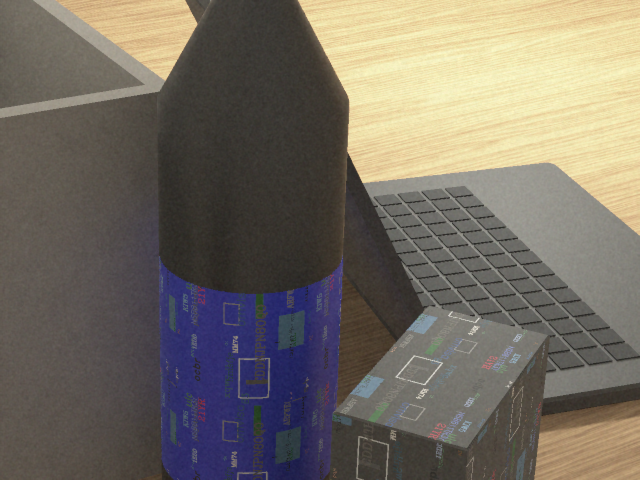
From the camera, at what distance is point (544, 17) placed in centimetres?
160.7

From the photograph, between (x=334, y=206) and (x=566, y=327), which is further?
(x=566, y=327)

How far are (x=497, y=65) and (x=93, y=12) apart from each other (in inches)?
16.05

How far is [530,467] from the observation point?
73.3cm

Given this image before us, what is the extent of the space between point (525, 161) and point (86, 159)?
57.9cm

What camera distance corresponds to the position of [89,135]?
0.754 m

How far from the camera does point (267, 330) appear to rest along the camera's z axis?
0.728m

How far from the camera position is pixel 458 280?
1048 mm

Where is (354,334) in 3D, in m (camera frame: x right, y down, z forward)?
(0.022, 0.060, 1.005)

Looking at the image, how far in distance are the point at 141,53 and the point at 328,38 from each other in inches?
7.23

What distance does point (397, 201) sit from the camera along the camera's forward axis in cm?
115.9

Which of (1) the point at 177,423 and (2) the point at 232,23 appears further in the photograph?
(1) the point at 177,423

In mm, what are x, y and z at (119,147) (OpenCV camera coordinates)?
(-97, -45, 765)

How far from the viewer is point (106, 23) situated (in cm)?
154.4

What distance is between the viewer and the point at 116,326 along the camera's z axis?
0.806 meters

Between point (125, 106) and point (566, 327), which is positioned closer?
point (125, 106)

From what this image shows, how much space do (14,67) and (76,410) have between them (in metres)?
0.233

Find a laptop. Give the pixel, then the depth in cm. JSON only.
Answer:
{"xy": [504, 266], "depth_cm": 107.0}
